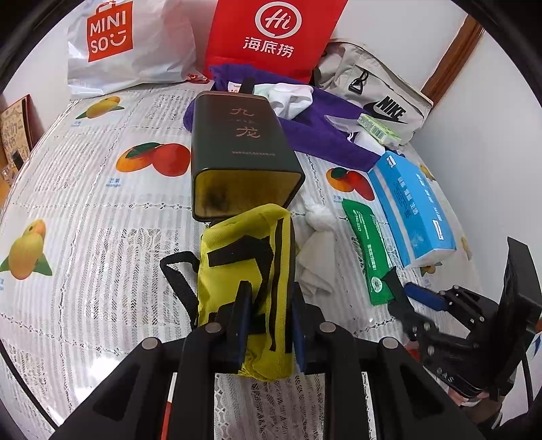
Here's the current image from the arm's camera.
**Question:** I want to know how far pixel (355, 76) is from the camera. Tell me briefly.
**Answer:** Pixel (355, 76) lies at roughly 324 millimetres from the camera.

**Question:** what is the distance from camera to the white rag @ (291, 97) minus the distance to the yellow pouch @ (232, 277)
Answer in a sentence.
**Answer:** How much farther the white rag @ (291, 97) is than the yellow pouch @ (232, 277) from the camera: 108 millimetres.

**Question:** what is distance of pixel (343, 316) to the camera
Tell me briefly.
**Answer:** The camera depth at pixel (343, 316) is 162 millimetres.

**Question:** Which is at a greater distance from the camera, pixel (178, 315) or pixel (365, 169)? Answer in a sentence.
**Answer:** Looking at pixel (178, 315) and pixel (365, 169), the one further back is pixel (365, 169).

**Question:** For this image, is the camera closer to pixel (202, 396) or not, when compared with pixel (298, 98)?
**Answer:** Yes.

**Question:** Between the yellow pouch @ (232, 277) and pixel (365, 169), what's the distance? Answer in a sentence.
**Answer:** A string stretched from the yellow pouch @ (232, 277) to pixel (365, 169) would measure 265 millimetres.

